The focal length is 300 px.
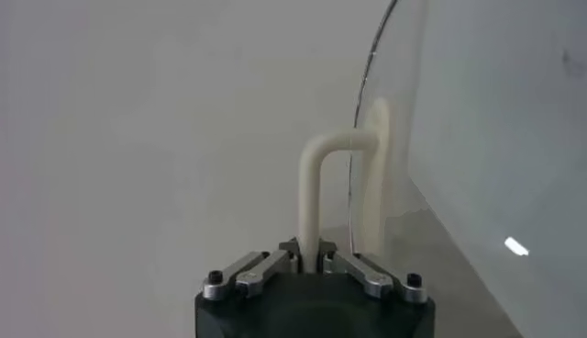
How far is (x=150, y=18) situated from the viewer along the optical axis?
0.456m

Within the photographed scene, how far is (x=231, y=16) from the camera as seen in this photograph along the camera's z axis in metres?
0.456

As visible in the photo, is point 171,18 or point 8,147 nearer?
point 171,18

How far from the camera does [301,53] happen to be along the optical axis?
1.591ft

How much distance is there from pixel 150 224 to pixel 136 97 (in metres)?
0.223

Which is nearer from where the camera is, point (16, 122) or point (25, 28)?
point (25, 28)

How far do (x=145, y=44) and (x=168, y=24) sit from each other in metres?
0.051

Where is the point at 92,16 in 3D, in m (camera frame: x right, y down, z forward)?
(-0.306, -0.230, 0.449)

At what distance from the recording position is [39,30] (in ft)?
1.485

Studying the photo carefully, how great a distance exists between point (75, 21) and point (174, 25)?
146mm

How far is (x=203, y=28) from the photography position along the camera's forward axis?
0.464m

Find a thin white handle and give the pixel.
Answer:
(316,188)

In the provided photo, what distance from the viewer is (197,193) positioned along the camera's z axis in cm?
53.8

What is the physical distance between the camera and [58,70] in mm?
483

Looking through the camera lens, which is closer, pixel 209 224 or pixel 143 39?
pixel 143 39

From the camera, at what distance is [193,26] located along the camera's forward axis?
46.2cm

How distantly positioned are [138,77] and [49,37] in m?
0.133

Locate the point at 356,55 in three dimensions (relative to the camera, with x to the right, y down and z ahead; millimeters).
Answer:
(98, -184, 484)
